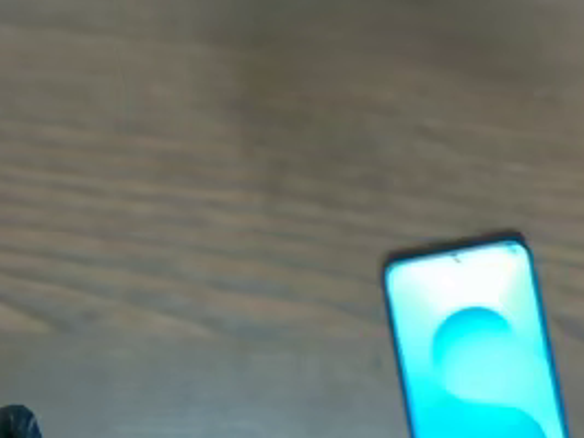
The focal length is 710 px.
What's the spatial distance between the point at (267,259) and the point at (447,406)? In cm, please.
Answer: Roughly 11.0 cm in a straight line.
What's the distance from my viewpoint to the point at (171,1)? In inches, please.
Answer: The point at (171,1) sits about 14.2 in away.
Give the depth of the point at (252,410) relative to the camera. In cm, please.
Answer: Roughly 33.7 cm from the viewpoint.
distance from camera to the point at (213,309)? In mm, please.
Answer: I'd estimate 343 mm.
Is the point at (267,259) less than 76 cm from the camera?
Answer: yep
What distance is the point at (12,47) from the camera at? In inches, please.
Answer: The depth is 14.0 in.
